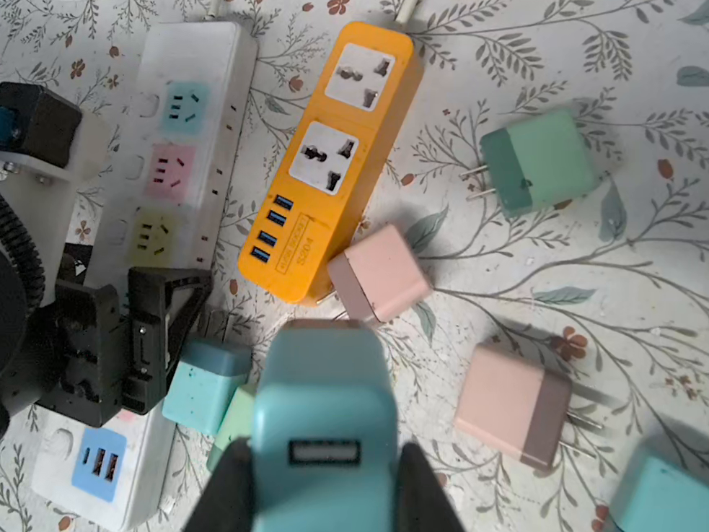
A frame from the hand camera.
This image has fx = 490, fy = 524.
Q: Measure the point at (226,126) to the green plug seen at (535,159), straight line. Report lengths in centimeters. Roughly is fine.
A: 19 cm
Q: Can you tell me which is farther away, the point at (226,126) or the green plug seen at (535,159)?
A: the point at (226,126)
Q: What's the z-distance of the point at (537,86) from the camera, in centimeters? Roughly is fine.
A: 28 cm
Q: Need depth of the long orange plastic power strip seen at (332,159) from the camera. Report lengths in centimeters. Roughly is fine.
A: 28 cm
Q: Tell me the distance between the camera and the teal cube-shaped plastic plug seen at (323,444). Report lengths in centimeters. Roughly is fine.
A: 9 cm
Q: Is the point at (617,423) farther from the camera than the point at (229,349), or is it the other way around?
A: the point at (229,349)
